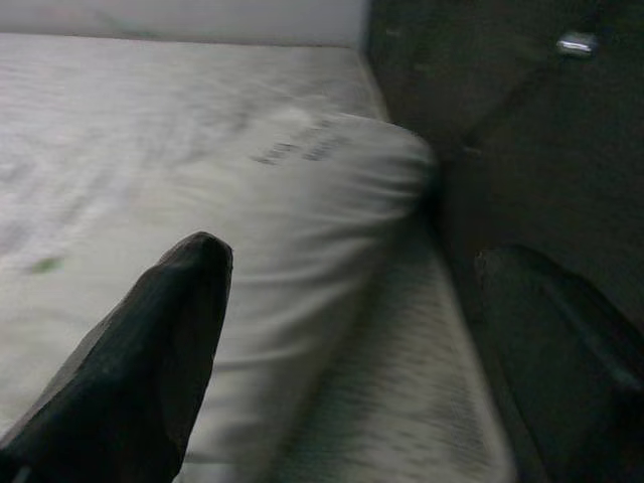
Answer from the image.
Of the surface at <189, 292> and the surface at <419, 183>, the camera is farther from the surface at <419, 183>.
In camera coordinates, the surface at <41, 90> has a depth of 37.6 inches.
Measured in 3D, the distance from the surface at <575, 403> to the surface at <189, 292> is 2.7 inches.
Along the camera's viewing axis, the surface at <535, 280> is 3.1 inches out.
